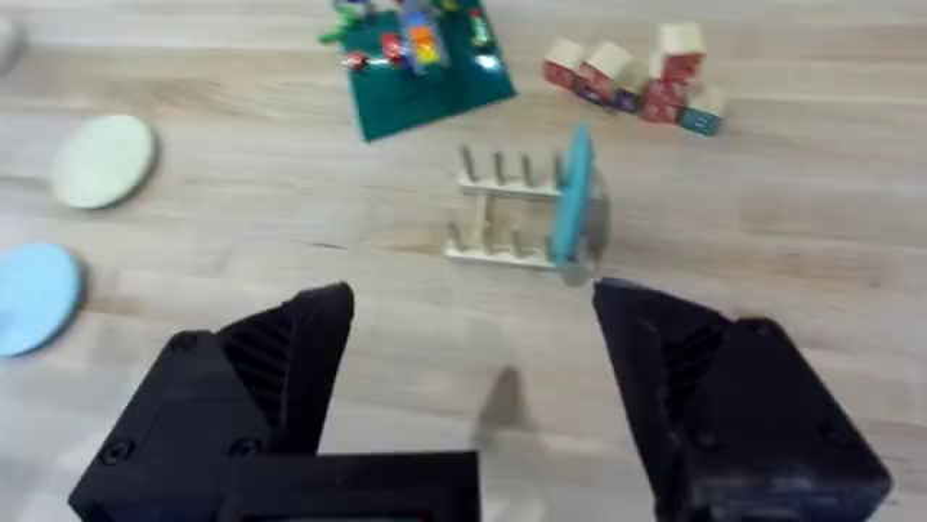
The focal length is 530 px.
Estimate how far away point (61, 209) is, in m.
0.56
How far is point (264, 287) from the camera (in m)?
0.49
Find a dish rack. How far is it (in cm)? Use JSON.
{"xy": [504, 218], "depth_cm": 47.7}
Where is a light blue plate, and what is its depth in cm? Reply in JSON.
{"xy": [31, 296], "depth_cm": 52.1}
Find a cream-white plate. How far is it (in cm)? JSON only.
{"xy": [106, 160], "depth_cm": 56.9}
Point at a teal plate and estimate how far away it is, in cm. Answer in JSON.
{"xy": [581, 206], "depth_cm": 35.7}
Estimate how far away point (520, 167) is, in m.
0.49
